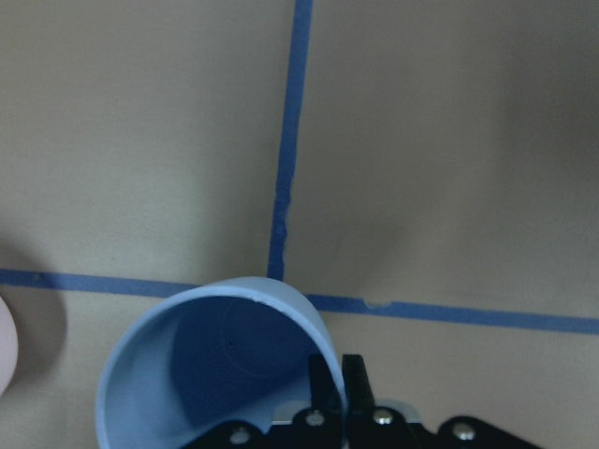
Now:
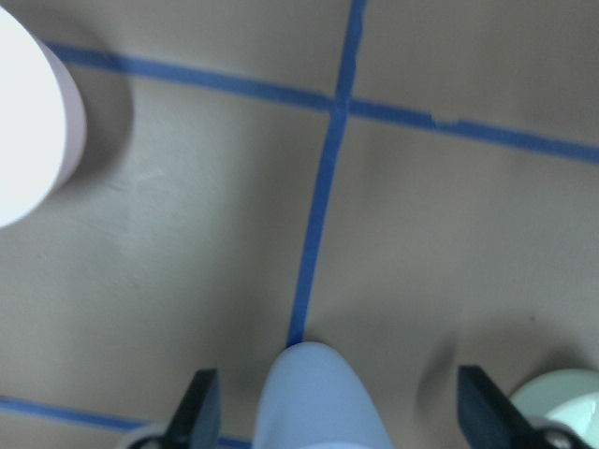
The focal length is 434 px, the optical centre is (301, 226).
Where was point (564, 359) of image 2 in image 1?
out of view
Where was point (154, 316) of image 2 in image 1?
out of view
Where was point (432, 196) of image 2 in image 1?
[375, 378]
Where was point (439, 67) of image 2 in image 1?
[364, 256]
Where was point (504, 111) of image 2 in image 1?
[435, 291]
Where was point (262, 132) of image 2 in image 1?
hidden
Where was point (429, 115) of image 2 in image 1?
[361, 300]
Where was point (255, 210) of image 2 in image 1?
hidden
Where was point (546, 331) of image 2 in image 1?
out of view
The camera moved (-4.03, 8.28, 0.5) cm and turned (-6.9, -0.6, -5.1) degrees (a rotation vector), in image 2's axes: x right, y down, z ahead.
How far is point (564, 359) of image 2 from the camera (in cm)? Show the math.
Same point in image 1: out of view, so can't triangulate
Depth ≈ 29.2 cm
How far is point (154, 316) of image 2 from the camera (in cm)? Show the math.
Same point in image 1: out of view, so can't triangulate
Depth ≈ 28.9 cm
